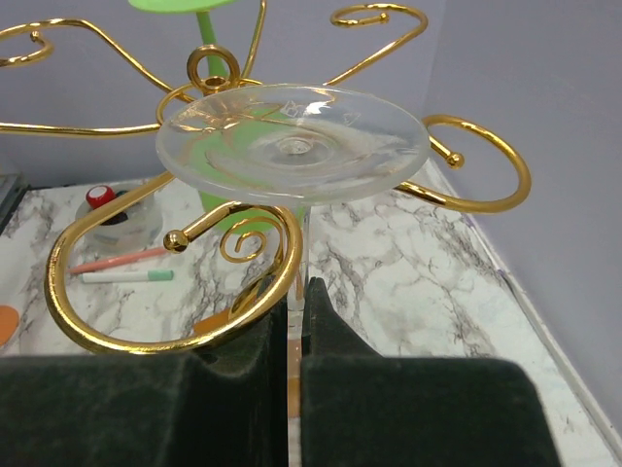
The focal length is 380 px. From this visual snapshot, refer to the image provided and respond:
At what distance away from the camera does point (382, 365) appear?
0.106ft

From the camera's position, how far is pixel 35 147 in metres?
0.634

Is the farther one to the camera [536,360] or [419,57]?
[419,57]

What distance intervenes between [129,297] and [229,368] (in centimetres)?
48.3

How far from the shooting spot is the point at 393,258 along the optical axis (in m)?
0.529

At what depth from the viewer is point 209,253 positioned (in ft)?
1.767

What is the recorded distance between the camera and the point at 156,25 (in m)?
0.539

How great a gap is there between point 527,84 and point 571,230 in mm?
174

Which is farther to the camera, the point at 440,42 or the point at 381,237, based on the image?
the point at 440,42

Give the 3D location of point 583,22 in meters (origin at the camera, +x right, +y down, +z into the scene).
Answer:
(0.248, -0.196, 0.347)

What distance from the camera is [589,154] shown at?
36.3 cm

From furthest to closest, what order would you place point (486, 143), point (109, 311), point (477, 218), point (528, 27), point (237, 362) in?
1. point (477, 218)
2. point (486, 143)
3. point (109, 311)
4. point (528, 27)
5. point (237, 362)

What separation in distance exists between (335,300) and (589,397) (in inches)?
11.41

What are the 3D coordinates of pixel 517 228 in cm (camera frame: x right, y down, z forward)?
(26.6, -1.1, 49.5)

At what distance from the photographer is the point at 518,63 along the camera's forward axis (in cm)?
44.1

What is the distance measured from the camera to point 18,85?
0.564m

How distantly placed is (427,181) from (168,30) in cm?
46.4

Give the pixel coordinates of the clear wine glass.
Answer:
(293, 146)
